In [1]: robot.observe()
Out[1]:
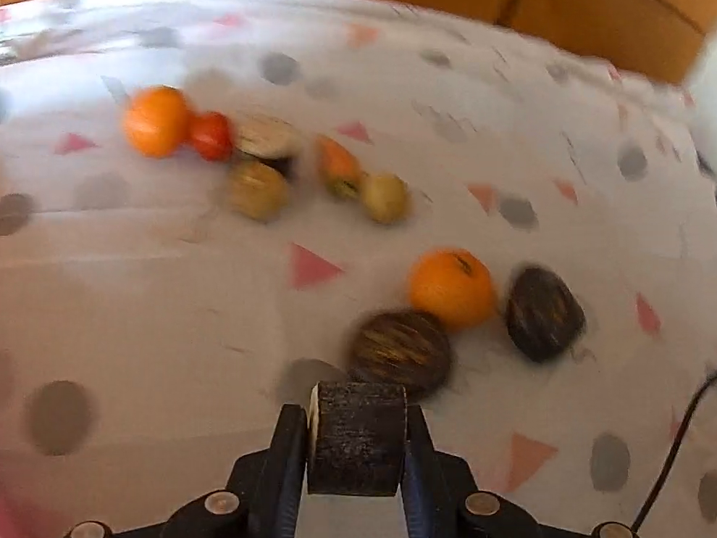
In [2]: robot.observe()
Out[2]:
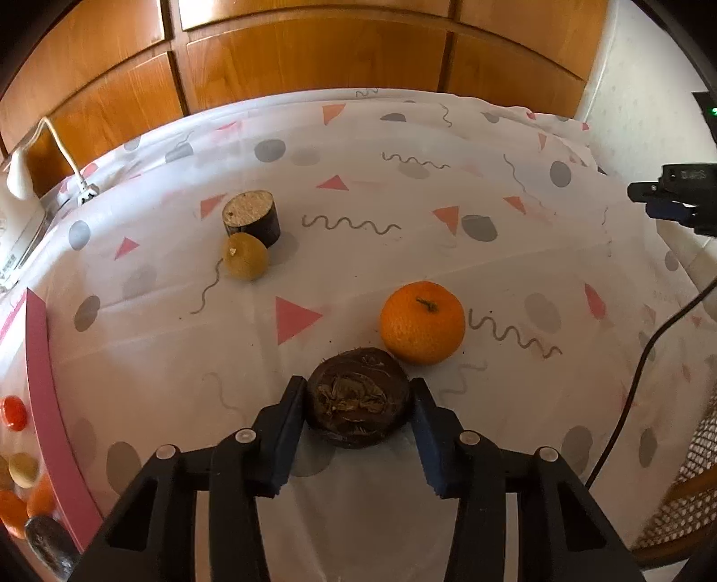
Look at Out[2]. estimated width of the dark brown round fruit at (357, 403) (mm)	41
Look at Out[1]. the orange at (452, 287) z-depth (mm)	189
